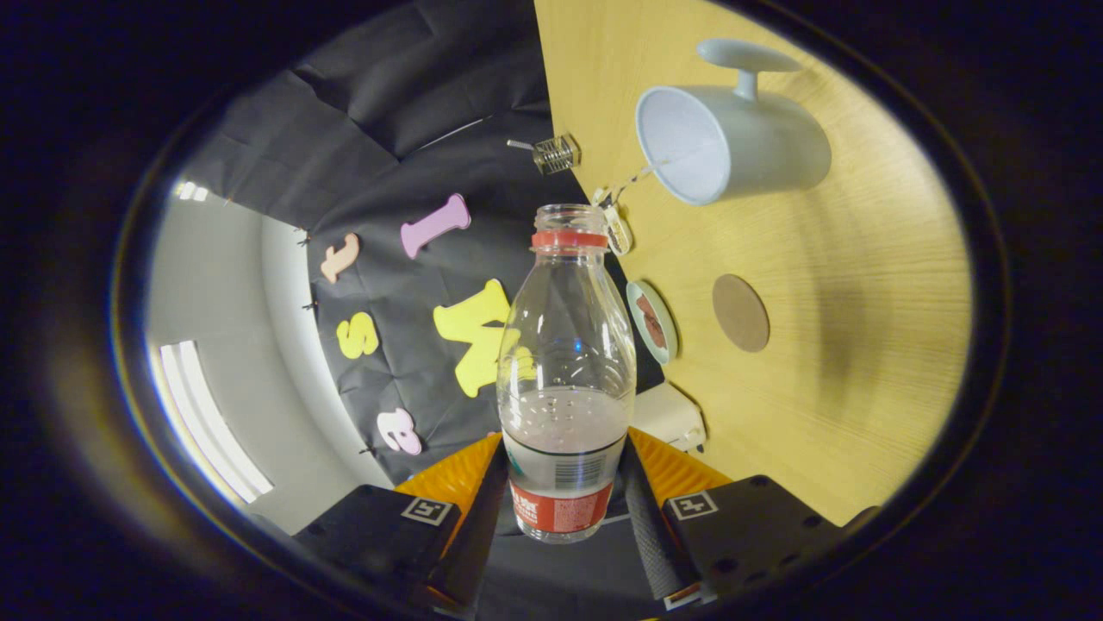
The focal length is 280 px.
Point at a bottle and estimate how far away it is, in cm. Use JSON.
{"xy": [569, 350], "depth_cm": 9.9}
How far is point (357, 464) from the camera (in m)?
1.142
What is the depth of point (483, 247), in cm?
86.4
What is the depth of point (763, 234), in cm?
18.7
